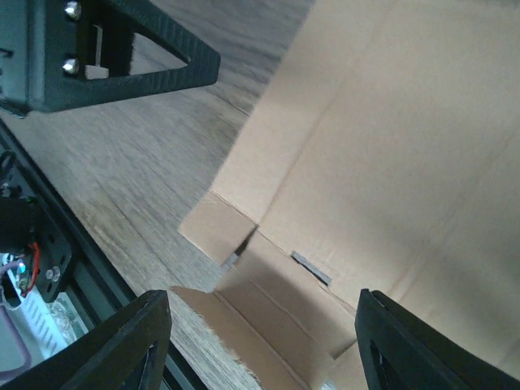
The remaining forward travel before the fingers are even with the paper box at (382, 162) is 10.3 cm.
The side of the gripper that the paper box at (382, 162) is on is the right.
